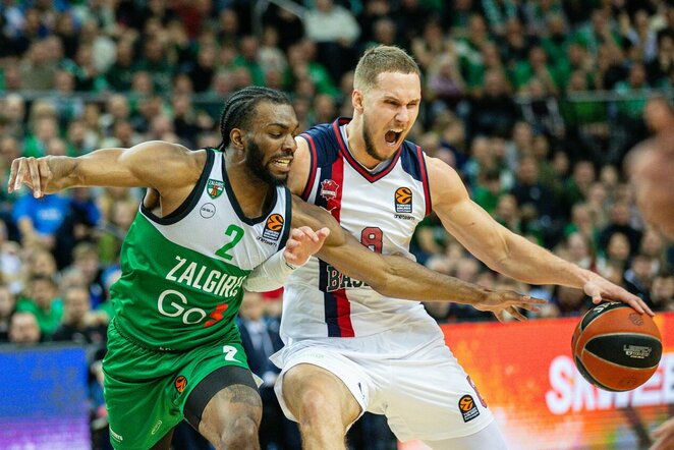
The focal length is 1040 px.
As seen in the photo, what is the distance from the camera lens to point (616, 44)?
55.1 ft

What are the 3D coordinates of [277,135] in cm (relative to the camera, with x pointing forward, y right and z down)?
(541, -31, -47)

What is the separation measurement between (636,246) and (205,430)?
9.02 metres

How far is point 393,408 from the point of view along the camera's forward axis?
5.91m

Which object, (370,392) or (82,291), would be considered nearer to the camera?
(370,392)

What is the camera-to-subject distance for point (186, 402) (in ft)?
17.7

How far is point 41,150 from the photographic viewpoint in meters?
10.9

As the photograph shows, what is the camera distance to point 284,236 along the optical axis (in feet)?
18.4

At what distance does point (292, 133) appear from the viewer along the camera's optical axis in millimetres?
5480

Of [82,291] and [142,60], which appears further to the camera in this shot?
[142,60]

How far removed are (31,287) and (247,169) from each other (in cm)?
462

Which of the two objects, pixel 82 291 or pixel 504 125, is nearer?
pixel 82 291

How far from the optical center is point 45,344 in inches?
338

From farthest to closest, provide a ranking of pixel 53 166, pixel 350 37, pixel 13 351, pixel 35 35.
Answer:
pixel 350 37
pixel 35 35
pixel 13 351
pixel 53 166

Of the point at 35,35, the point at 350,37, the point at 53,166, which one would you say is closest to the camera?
the point at 53,166

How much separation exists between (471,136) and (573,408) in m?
5.58

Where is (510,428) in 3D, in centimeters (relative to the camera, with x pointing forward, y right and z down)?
(944, 158, 185)

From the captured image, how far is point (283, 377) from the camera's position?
5.62 metres

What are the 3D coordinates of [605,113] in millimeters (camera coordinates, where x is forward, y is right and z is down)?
(15406, 3987, -1657)

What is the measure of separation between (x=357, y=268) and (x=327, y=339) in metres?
0.54

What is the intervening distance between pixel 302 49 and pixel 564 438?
6.97m

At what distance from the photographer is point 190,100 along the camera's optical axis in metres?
12.6

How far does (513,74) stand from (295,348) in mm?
10647
